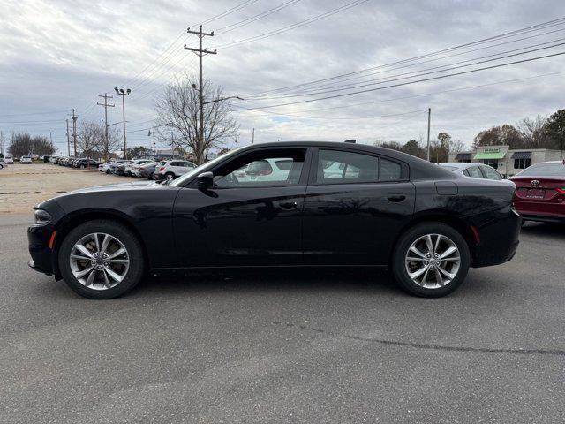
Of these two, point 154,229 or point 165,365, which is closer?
point 165,365

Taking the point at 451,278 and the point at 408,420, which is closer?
the point at 408,420

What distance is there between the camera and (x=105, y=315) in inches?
146

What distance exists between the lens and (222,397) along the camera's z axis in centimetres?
250

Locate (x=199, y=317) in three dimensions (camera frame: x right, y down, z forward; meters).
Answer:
(-0.74, 0.93, 3.69)

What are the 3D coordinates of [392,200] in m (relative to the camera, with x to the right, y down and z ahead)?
(1.10, -0.11, 4.17)

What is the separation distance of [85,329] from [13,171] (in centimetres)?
5252

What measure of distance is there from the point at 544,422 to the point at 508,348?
0.95 meters

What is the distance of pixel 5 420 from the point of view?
2.24 metres

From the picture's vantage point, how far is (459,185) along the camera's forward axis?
14.0ft

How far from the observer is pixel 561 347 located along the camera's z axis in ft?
10.5

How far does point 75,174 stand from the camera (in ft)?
141

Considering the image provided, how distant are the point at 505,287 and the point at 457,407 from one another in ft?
9.08

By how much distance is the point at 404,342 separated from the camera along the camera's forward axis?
3.26 meters

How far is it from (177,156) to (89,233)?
6761 cm

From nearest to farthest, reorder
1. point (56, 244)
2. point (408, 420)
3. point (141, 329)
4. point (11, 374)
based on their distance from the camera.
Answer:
point (408, 420)
point (11, 374)
point (141, 329)
point (56, 244)

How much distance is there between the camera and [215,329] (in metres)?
3.44

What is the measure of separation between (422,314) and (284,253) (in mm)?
1405

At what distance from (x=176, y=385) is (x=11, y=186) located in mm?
24553

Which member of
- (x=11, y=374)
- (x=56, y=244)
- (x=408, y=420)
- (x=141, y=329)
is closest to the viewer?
(x=408, y=420)

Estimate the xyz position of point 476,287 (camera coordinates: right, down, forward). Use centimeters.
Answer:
(218, 85, 470)

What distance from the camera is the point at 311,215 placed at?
4.11 metres
